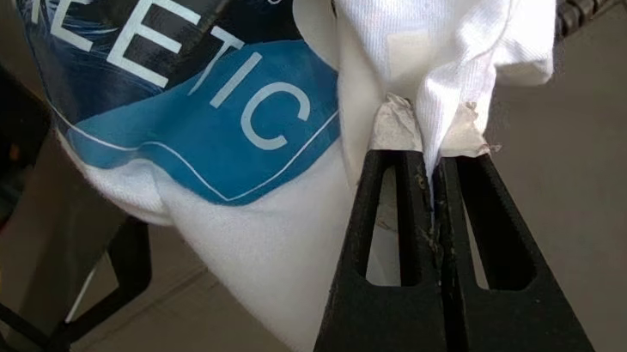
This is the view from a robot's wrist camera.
farther from camera (point (11, 160) vs point (616, 259))	point (616, 259)
distance from camera to point (102, 264) (millimetres)	552
distance camera to point (558, 177) (millimetres)	709
sensor-to-point (263, 266) distance (millimetres)	154
point (608, 191) z distance from camera (millimetres)	718
depth at point (103, 231) (millimetres)	495
